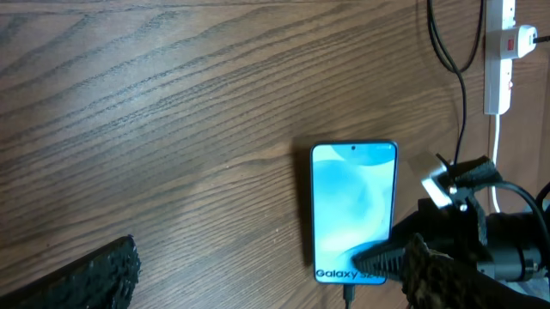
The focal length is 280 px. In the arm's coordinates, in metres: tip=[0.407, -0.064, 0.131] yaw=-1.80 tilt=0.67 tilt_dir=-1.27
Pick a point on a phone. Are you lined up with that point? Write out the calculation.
Phone: at (354, 166)
Where the gripper would land, going straight down: (169, 176)
Offset right in the picture ≈ 0.147 m
Offset up in the picture ≈ 0.003 m
Picture right, in the arm's axes = (cos(yaw), sin(yaw)) = (cos(-1.80), sin(-1.80)) = (-0.227, -0.974)
Picture up, in the arm's axes = (-sin(yaw), cos(yaw)) = (0.974, -0.227)
Move = offset right · picture right + offset up · picture up = 0.147 · (-0.227, -0.974) + 0.003 · (0.974, -0.227) = (-0.030, -0.144) m
New position = tip + move = (0.407, -0.064) + (-0.030, -0.144) = (0.377, -0.208) m
Length of the move = √((-0.030)² + (-0.144)²) = 0.147 m
Lined up (within 0.02 m)? 0.147 ≥ 0.02, so no
